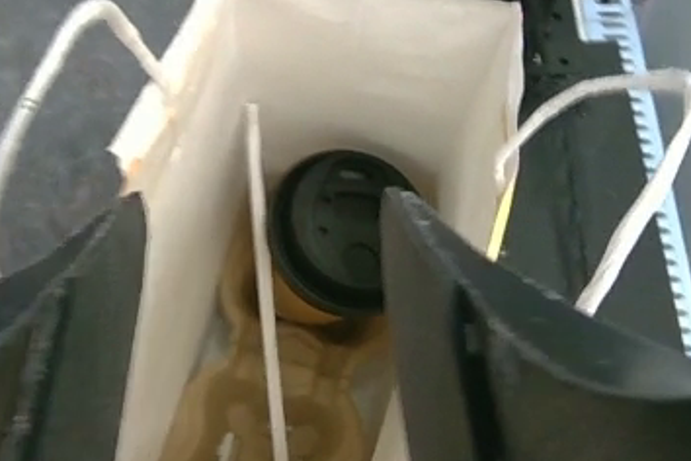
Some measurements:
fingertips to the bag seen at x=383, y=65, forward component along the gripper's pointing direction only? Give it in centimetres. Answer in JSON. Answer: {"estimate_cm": 14.1}
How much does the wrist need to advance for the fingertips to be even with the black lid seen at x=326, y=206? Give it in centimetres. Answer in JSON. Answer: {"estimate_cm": 13.0}
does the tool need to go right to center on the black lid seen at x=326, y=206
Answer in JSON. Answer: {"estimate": true}
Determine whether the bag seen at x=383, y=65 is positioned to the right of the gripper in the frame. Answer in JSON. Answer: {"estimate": true}
